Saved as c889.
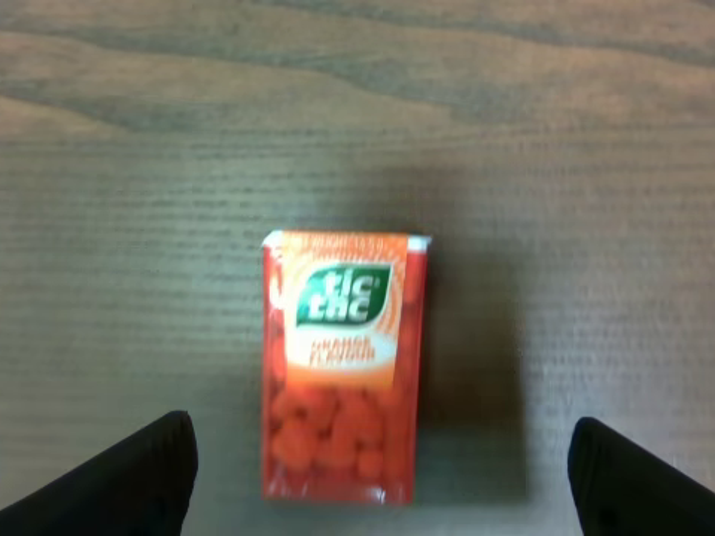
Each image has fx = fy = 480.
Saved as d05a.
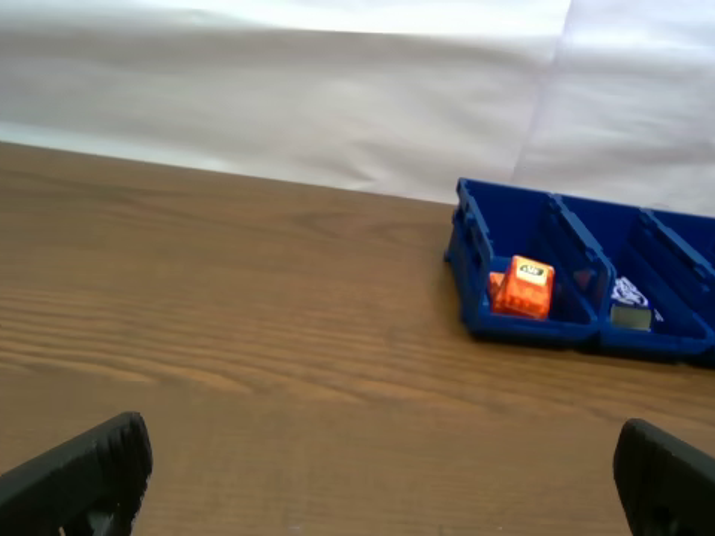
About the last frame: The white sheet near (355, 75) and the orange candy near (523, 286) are 12 in apart.
